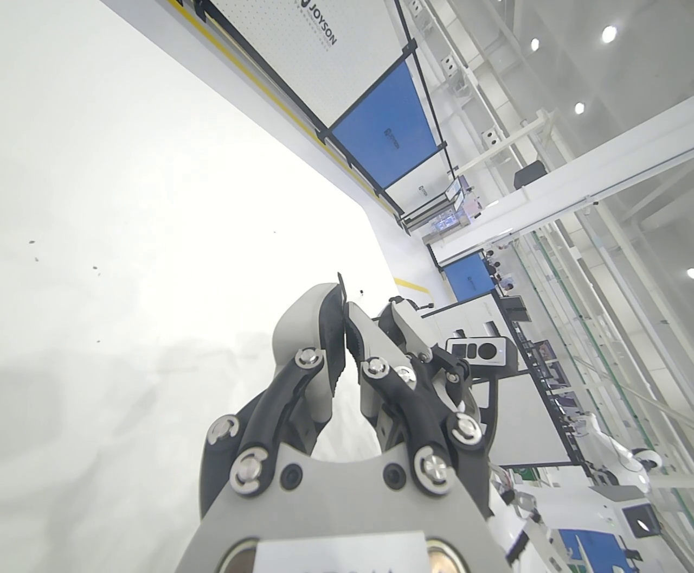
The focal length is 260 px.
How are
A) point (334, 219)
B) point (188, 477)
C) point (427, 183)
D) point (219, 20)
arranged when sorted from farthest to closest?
point (427, 183)
point (219, 20)
point (334, 219)
point (188, 477)

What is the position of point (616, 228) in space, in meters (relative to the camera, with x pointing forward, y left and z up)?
(3.697, -4.212, 1.157)

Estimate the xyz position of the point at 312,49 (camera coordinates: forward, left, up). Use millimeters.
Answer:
(1717, 235, 1803)

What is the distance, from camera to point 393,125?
2.378 m

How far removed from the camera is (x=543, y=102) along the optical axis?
13.596ft

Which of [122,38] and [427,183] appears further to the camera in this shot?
[427,183]

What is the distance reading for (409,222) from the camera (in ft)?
12.245

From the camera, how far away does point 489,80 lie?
15.060ft

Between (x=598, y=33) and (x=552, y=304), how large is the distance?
387.0cm

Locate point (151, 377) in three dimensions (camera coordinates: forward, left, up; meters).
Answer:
(0.163, 0.130, -0.051)

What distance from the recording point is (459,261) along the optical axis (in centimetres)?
421.2

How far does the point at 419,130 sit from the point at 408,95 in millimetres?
416

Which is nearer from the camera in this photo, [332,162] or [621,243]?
[332,162]

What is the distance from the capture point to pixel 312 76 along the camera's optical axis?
6.159 ft

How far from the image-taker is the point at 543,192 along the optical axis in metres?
3.354

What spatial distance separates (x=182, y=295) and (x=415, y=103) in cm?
282.7

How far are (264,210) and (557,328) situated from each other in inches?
230.77

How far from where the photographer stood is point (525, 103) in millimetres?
4283

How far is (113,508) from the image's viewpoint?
12.6cm

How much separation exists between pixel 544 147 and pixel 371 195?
3453 mm

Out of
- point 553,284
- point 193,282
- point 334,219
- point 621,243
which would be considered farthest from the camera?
point 553,284

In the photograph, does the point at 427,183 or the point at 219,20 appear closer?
the point at 219,20

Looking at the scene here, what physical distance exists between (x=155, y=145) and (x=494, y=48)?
6.826m
